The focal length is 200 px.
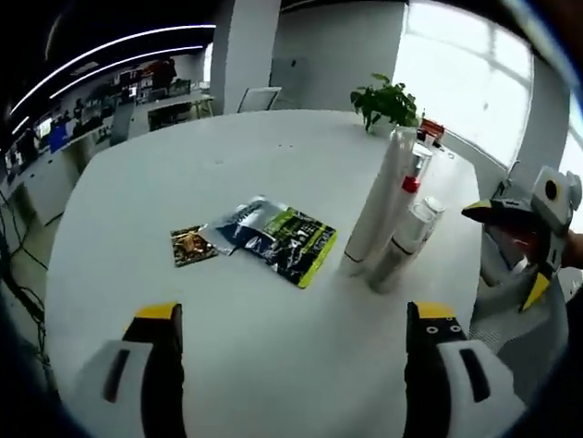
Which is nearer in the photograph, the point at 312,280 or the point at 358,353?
the point at 358,353

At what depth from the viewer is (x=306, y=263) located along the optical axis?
0.247m

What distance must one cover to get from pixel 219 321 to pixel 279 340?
0.219 ft

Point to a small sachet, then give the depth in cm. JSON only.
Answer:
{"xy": [190, 246], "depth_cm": 24.8}

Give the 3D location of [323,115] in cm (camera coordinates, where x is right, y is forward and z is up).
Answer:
(20.0, 108.7, 65.0)

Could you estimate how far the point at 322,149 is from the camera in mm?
577

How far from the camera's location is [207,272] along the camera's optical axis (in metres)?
0.222

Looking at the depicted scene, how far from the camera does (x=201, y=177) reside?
38.4 centimetres

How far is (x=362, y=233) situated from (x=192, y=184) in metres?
0.337

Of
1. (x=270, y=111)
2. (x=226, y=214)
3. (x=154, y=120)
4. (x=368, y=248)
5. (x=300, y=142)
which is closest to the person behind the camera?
(x=368, y=248)

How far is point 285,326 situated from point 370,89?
1.037 meters

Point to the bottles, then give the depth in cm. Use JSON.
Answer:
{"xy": [406, 238], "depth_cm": 16.6}

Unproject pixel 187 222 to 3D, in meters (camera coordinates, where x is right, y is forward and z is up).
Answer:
(-0.168, 0.282, -0.005)

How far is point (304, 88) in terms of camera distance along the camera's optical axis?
269.5 centimetres

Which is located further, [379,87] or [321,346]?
[379,87]

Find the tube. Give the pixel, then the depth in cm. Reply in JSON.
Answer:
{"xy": [380, 213], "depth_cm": 17.2}

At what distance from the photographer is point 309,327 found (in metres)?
0.184

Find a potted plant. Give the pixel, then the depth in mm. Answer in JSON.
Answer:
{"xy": [383, 103], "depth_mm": 730}

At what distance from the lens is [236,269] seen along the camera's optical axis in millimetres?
232

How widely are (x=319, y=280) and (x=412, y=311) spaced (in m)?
0.156

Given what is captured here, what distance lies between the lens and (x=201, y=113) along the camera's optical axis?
263.3 centimetres
